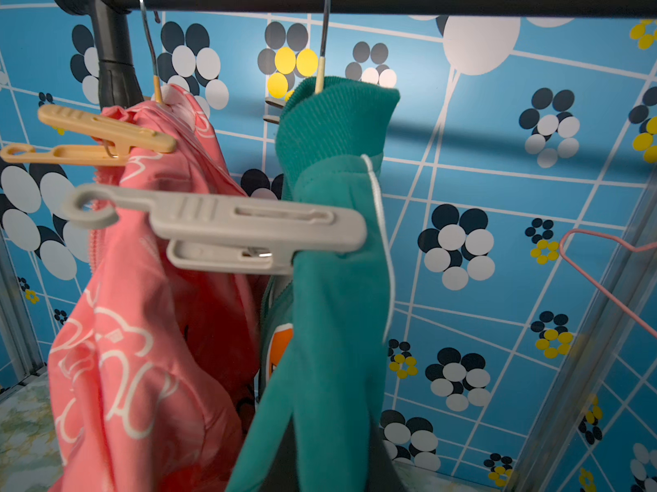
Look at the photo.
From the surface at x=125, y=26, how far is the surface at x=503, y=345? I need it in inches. Looks like 25.0 inches.
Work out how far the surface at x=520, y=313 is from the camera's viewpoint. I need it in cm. About 46.9 centimetres.
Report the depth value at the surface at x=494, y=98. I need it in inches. It's about 15.0 inches away.
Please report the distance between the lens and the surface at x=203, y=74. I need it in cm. I'd say 42.2 centimetres.
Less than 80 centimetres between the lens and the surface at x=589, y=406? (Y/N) Y
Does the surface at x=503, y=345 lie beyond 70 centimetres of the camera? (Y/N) N
